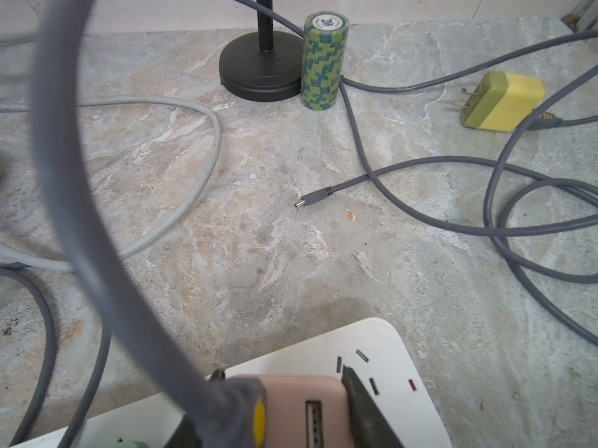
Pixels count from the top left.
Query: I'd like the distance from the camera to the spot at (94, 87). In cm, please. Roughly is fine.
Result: 27 cm
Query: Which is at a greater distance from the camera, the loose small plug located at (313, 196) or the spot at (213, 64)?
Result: the spot at (213, 64)
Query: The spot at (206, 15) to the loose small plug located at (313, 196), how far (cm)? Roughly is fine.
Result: 32 cm
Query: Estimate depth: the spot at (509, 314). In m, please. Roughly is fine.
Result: 0.18 m
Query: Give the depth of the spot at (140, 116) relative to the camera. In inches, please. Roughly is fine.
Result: 10 in
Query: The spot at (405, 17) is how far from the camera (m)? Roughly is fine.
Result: 0.38 m
